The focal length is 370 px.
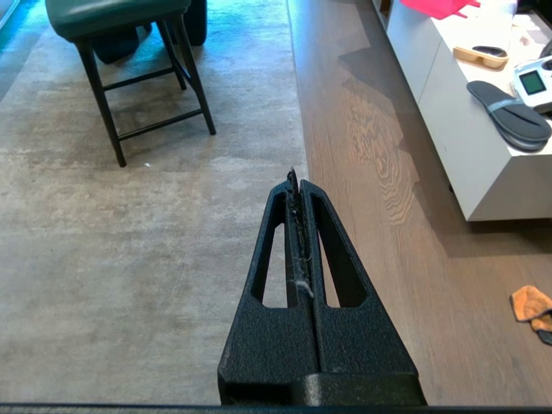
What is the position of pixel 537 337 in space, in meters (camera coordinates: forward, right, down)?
(1.083, 0.755, 0.378)

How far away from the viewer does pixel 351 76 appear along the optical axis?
1869 mm

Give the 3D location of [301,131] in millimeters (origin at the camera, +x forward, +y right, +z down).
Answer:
(1621, 111, -321)

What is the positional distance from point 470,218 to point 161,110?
4.436ft

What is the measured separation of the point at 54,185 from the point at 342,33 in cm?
167.3

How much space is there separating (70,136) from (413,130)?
1.495m

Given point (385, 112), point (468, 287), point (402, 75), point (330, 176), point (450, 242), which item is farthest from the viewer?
point (402, 75)

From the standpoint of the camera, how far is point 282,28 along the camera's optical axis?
215.4cm

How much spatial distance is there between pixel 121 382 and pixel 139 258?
0.394 m

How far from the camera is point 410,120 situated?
1.662m

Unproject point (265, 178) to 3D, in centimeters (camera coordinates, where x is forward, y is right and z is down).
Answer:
(145.8, -3.8, -10.9)

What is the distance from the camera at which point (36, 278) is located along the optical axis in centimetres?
121.4

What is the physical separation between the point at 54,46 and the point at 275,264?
6.256ft

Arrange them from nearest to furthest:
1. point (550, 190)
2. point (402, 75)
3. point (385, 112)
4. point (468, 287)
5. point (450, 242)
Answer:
point (550, 190) < point (468, 287) < point (450, 242) < point (385, 112) < point (402, 75)

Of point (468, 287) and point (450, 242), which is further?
point (450, 242)

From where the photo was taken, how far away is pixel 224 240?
1296 mm

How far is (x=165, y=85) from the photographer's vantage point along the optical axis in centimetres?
184.3

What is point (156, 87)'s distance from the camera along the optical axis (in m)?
1.831

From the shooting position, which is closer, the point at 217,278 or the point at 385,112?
the point at 217,278

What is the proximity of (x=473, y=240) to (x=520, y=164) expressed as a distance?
0.375m

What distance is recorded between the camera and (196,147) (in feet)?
5.165

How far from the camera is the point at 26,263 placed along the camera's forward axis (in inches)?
49.22

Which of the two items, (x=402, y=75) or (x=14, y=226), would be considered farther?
(x=402, y=75)
